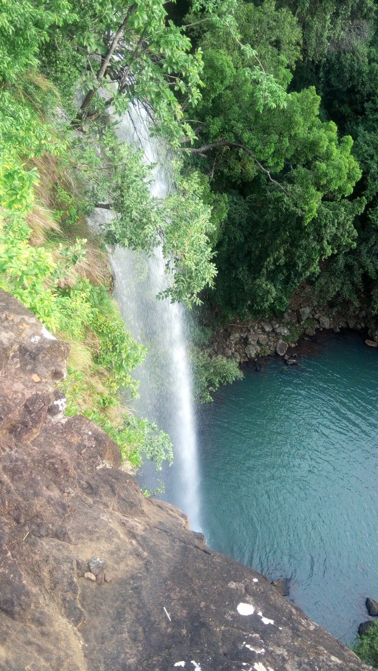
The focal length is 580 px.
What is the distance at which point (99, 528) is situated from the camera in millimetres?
4712

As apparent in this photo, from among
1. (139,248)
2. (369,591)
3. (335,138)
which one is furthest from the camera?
(335,138)

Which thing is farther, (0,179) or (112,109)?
(112,109)

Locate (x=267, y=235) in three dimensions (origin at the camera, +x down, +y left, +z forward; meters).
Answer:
(-2.79, -2.18, 16.10)

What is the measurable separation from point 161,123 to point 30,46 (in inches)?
96.6

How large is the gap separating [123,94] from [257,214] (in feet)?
27.1

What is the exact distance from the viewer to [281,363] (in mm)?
18512

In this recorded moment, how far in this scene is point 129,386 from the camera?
26.7 feet

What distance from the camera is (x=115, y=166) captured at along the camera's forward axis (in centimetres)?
835

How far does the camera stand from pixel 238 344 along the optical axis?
1845cm

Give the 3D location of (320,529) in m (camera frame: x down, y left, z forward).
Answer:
(4.35, -2.95, 13.09)

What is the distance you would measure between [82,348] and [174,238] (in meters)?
2.03

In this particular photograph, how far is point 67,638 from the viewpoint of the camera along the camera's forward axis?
3902 mm

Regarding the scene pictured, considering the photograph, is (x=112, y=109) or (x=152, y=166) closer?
(x=152, y=166)

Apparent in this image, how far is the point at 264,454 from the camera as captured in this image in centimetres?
1509

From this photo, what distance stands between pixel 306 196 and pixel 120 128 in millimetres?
4807

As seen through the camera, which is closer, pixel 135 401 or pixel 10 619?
pixel 10 619

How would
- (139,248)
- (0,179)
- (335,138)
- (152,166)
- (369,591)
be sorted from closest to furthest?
(0,179)
(152,166)
(139,248)
(369,591)
(335,138)

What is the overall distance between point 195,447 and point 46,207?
8.16m

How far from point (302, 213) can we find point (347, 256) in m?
4.93

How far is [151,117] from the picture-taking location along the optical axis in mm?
9717

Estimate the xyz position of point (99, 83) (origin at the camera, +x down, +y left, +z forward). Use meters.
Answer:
(-3.81, 1.35, 8.67)

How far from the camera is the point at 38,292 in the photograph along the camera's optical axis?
5.29 meters
